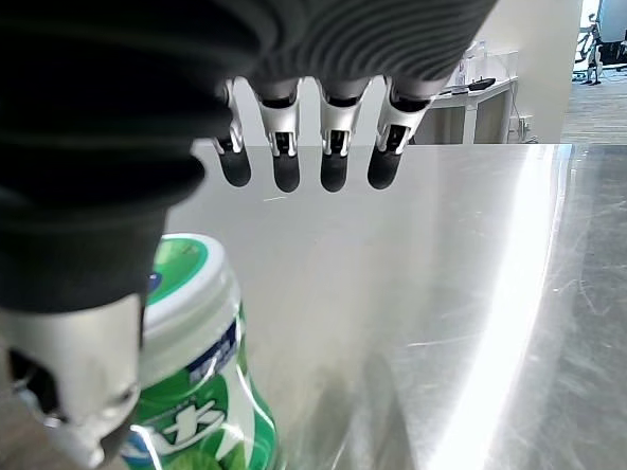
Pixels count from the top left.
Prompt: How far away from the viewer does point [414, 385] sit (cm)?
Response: The depth is 16.7 centimeters.

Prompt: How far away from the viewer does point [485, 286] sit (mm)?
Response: Roughly 224 millimeters.

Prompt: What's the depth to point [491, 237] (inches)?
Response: About 10.8 inches.

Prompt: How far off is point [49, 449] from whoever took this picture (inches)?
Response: It's roughly 6.4 inches from the lens.

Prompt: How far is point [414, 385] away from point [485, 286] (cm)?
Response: Estimated: 9.4 centimeters.

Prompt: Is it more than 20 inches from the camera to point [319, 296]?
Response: no

